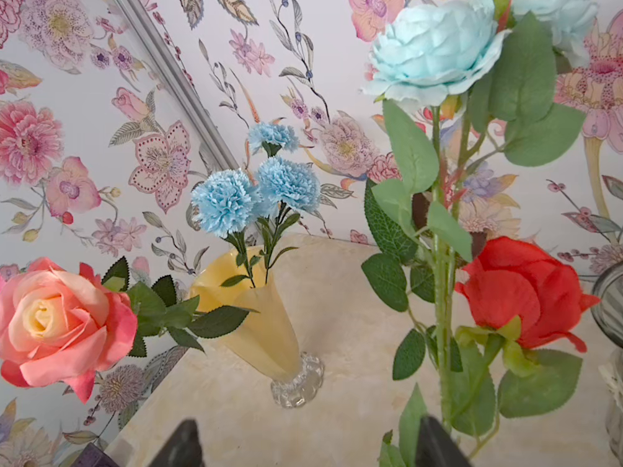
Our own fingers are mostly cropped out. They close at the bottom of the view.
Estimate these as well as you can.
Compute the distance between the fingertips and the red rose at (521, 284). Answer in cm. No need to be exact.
roughly 19 cm
